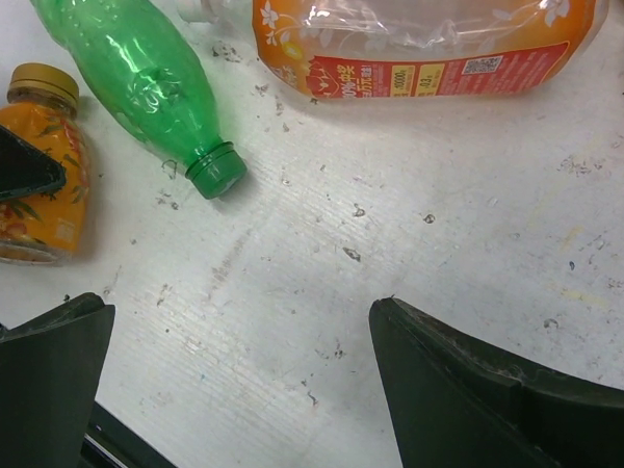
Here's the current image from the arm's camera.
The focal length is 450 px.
Q1. A point one quarter of the way from the crushed orange-labelled bottle located at [424, 42] toward the green bottle located at [139, 78] lies on which side of the crushed orange-labelled bottle located at [424, 42], left or right?
A) left B) right
A1. A)

Q2. If the photo were rotated 180 degrees, which side of the green bottle located at [139, 78] would the crushed orange-labelled bottle located at [424, 42] be on, left or right?
A) left B) right
A2. A)

